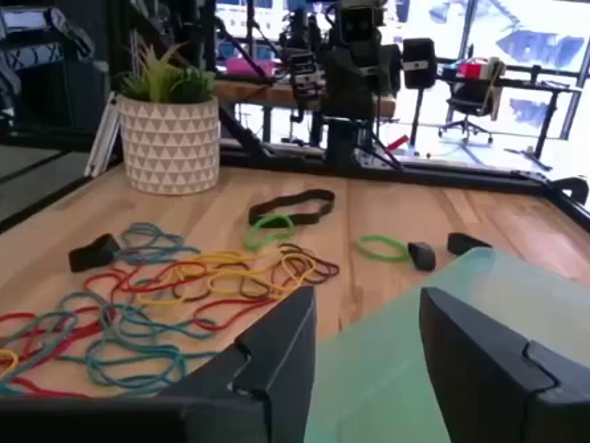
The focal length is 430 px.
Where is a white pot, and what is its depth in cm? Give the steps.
Position in the image: (170, 131)
Edge pixels: (122, 145), (218, 145)
Span in pixels = 218 - 122 = 96 px
Physical span ≈ 12.4 cm
Distance from the camera = focal length · physical span / span in pixels = 430 · 12.4 / 96 = 55.5 cm
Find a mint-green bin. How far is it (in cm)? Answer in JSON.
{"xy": [375, 429], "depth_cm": 27.5}
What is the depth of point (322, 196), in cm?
63.9
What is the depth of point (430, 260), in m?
0.476
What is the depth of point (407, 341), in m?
0.345
